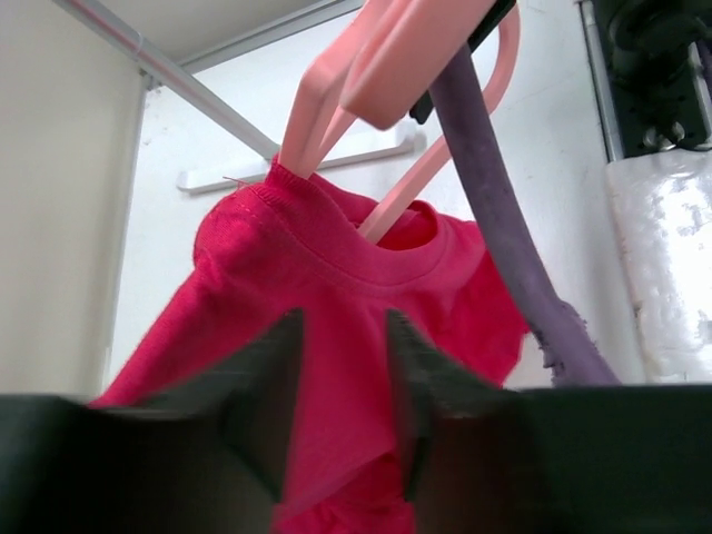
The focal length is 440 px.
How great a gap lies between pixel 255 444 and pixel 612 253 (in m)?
0.42

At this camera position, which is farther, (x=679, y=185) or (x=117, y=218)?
(x=117, y=218)

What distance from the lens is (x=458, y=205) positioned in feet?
1.61

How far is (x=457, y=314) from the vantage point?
0.42 metres

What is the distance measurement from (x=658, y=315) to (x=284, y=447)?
15.34 inches

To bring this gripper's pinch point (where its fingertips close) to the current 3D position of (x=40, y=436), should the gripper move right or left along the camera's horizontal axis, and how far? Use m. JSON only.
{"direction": "left", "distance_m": 0.019}

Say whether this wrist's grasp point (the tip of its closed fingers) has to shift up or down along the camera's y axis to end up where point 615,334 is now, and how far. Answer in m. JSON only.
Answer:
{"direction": "down", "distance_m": 0.040}

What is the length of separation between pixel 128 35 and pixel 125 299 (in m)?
0.43

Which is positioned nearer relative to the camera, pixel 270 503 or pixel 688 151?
pixel 270 503

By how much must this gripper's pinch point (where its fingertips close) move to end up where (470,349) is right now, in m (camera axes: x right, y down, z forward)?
(0.111, 0.057, 0.266)

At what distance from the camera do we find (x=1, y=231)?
1.930ft

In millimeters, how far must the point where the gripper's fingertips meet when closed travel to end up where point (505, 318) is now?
305

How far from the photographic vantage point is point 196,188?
653 mm

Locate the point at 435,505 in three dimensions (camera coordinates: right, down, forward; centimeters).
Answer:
(1.3, 3.9, 7.2)

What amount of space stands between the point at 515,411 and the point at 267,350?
7.5cm

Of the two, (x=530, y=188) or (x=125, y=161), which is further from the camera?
(x=125, y=161)

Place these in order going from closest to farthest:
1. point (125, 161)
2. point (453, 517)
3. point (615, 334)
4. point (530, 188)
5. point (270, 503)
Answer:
point (453, 517)
point (270, 503)
point (615, 334)
point (530, 188)
point (125, 161)

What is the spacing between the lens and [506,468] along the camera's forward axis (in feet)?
0.14

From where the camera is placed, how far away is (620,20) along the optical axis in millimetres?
345

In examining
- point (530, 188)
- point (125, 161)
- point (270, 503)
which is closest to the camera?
point (270, 503)

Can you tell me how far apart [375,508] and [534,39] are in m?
0.54

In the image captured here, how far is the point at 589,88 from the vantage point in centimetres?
46.0

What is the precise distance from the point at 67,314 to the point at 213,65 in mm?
473

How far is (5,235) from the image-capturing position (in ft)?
1.94

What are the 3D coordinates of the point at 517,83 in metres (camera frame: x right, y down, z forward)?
(0.182, -0.217, 0.495)

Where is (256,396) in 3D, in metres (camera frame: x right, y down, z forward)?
(-0.021, 0.025, 0.088)

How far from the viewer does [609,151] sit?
1.431 ft
